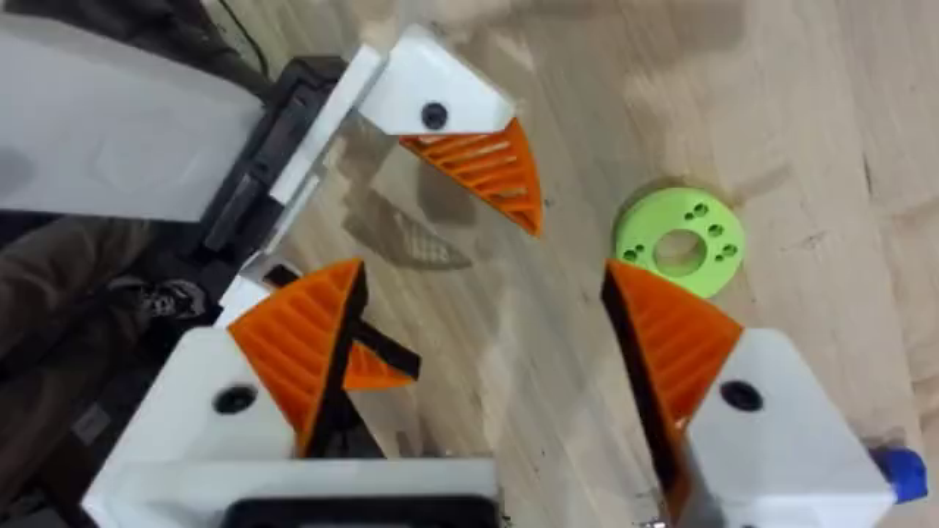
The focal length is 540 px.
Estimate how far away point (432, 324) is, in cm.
46.2
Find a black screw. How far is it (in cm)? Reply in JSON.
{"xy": [741, 395], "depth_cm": 11.9}
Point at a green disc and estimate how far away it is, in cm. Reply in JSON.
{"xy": [680, 211], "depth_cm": 37.7}
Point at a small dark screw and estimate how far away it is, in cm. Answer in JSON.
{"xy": [236, 398], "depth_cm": 11.9}
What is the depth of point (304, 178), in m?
0.22
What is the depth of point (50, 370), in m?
1.12
